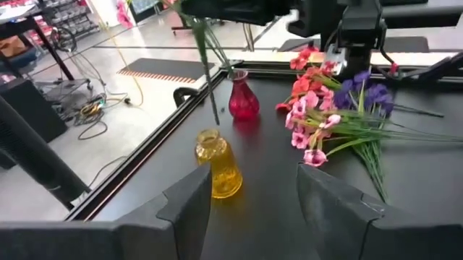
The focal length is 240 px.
(1) Does the ray from the fingers go within 4 centimetres of the red vase?
Solution: Nope.
(2) What is the forward (approach-axis) distance from the jaw tips to the red vase?
Solution: Around 39.3 centimetres.
